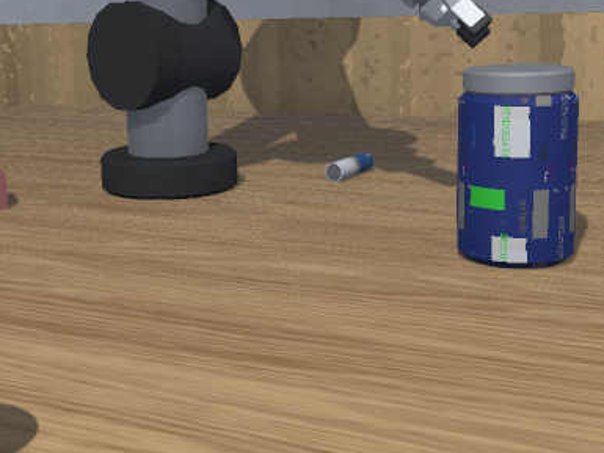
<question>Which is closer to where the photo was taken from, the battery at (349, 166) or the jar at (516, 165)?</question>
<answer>jar</answer>
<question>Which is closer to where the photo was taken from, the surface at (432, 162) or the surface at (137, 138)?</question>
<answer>surface at (137, 138)</answer>
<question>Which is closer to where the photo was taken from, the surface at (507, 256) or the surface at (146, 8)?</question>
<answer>surface at (507, 256)</answer>
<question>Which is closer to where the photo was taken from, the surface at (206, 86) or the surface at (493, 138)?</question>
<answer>surface at (493, 138)</answer>
